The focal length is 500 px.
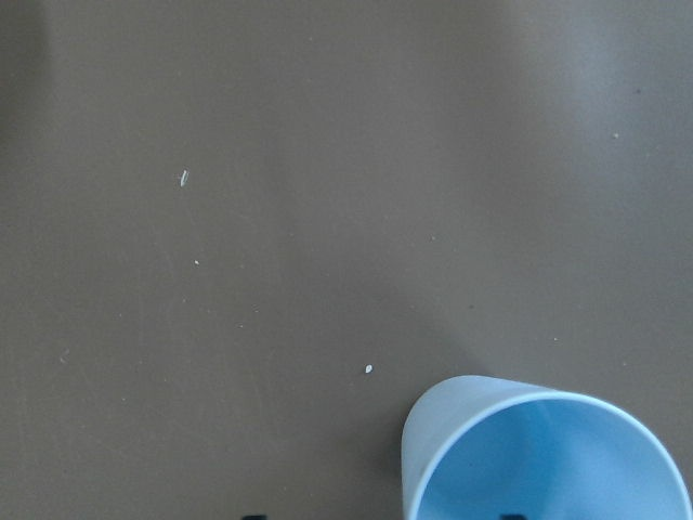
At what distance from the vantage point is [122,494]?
0.207 meters

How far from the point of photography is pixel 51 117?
21.6 centimetres

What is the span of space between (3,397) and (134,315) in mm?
63

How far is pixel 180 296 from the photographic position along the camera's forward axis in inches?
8.39

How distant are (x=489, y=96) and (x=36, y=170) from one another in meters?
0.199

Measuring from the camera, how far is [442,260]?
21.7cm

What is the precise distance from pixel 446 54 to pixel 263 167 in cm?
9.6

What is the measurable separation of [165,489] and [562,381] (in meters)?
0.173

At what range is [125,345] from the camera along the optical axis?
211mm

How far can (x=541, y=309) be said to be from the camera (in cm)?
21.8

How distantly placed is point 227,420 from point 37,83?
0.167 m

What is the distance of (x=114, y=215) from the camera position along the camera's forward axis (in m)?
0.214

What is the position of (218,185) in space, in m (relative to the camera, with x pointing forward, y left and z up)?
(0.217, 0.055, 0.033)

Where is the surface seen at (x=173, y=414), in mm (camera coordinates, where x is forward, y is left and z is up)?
(210, 72, -63)

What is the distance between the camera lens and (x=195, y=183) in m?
0.216

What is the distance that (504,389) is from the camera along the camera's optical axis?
181 mm

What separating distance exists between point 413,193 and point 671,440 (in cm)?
15.4

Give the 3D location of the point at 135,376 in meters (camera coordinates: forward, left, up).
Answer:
(0.210, 0.088, -0.047)
